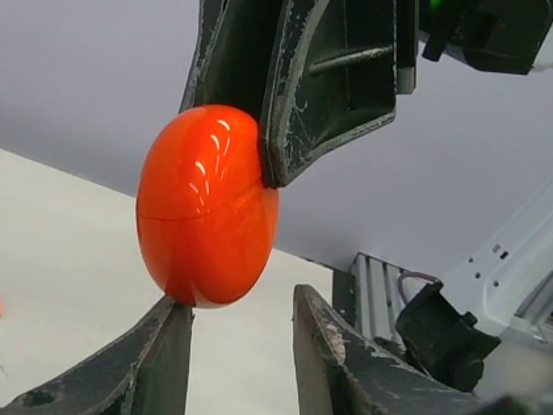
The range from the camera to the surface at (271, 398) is 51.5 centimetres.
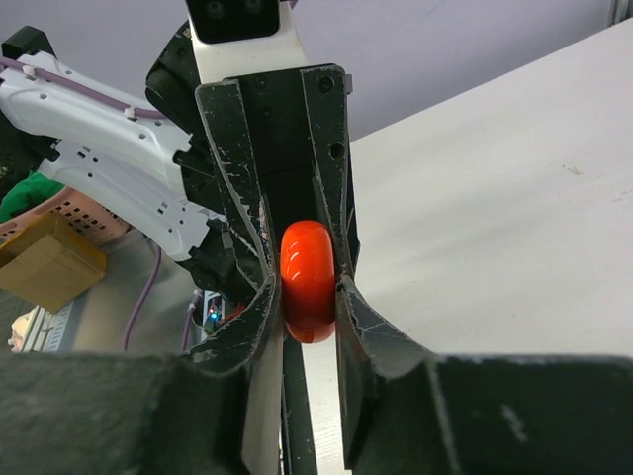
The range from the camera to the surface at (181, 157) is 32.3 centimetres.
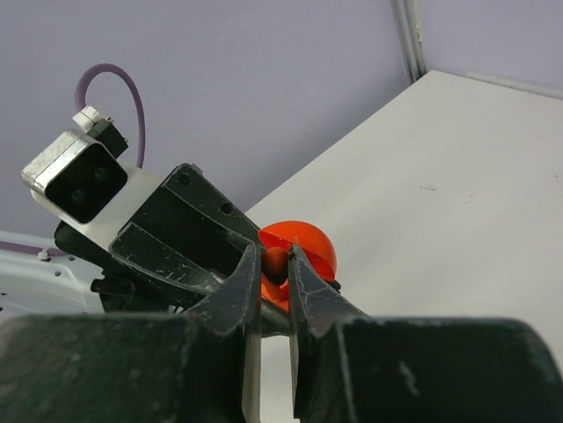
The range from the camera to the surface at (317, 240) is 15.9 centimetres.
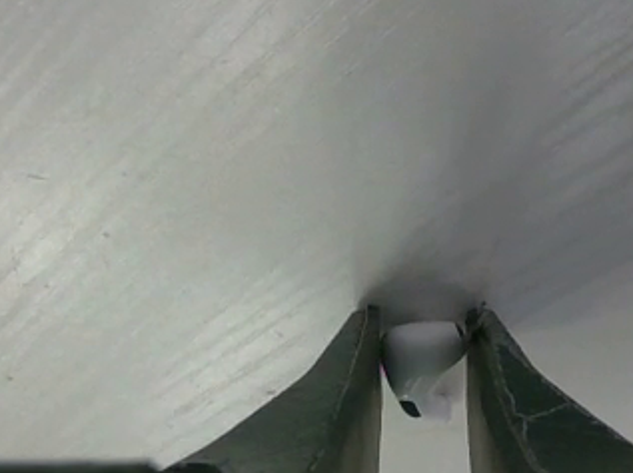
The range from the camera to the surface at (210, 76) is 11.6 centimetres.
